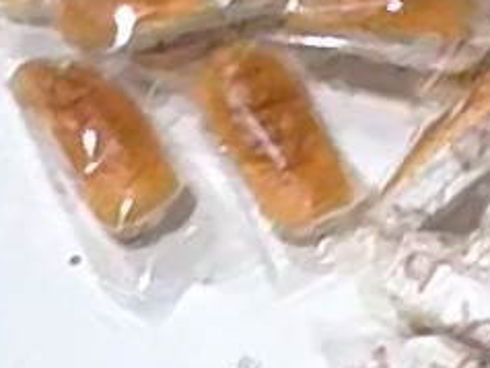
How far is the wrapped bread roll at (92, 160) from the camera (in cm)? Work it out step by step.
Opposite edges: (44, 59), (158, 234)
Physical size: about 13.8 cm
Size in pixels = sqrt((158 - 44)^2 + (234 - 59)^2) = 209 px
Focal length: about 1170 px
Distance from the camera = focal length * physical size / size in pixels = 1170 * 13.8 / 209 = 77.3 cm
